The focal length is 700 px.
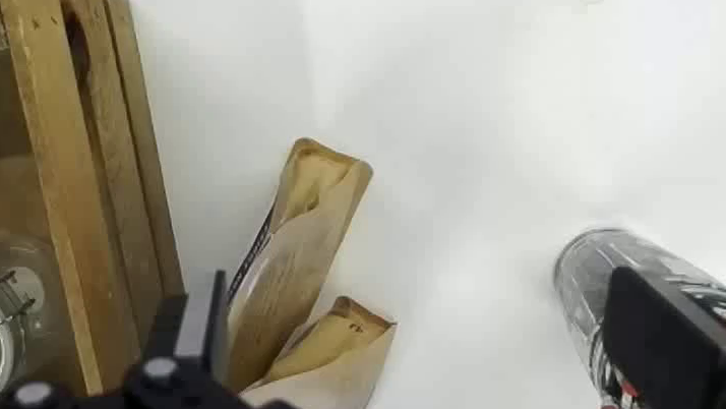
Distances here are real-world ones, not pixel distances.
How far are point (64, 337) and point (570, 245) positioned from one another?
1.153ft

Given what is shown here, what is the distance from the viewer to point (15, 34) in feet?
1.03

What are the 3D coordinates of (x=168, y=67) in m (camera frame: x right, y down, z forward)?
(-0.131, -0.092, 0.458)

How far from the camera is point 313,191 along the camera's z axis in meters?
0.39

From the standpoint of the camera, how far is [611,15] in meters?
0.44

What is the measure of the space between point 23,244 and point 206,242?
13.3 centimetres

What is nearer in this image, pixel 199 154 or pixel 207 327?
pixel 207 327

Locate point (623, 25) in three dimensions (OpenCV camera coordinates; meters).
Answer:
(0.153, -0.106, 0.437)

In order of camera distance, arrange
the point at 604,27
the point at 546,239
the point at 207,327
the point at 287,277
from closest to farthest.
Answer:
the point at 207,327, the point at 287,277, the point at 604,27, the point at 546,239

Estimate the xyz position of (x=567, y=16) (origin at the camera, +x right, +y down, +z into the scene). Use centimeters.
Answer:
(12.1, -11.3, 43.7)

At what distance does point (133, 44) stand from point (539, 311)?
322 millimetres

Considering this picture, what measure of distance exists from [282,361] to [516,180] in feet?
0.64

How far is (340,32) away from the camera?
0.45 m

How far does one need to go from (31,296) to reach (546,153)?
344mm

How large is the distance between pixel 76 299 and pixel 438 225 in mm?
237

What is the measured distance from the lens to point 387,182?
466 millimetres

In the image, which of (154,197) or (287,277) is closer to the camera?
(287,277)

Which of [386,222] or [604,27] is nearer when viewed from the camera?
[604,27]

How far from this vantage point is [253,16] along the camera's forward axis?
447 millimetres

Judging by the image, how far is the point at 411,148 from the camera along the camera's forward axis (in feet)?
1.51

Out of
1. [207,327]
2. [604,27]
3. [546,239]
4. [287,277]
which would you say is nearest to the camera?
[207,327]

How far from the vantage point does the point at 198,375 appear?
0.361 ft

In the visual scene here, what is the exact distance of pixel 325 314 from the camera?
45.1 centimetres
